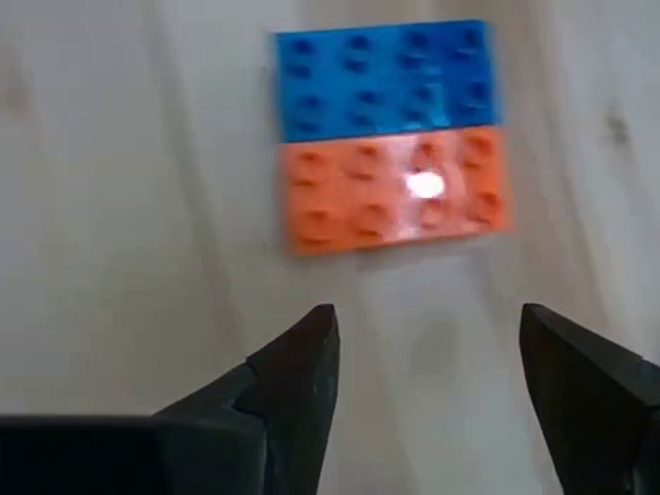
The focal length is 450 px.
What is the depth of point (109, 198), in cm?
13.7
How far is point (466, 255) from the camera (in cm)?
15.1
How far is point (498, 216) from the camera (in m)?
0.13
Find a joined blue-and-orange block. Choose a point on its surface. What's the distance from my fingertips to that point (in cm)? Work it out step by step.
Where the fingertips would meet: at (428, 326), depth: about 10.9 cm
Joined blue-and-orange block: at (388, 135), depth: about 12.7 cm
Forward = object depth - fingertip depth = 12.7 - 10.9 = 1.8 cm
Right of the fingertips: about -0.9 cm
Down from the fingertips: about -5.1 cm
Straight-line distance = sqrt(forward^2 + right^2 + down^2) = sqrt(1.8^2 + (-0.9)^2 + (-5.1)^2) = 5.5 cm
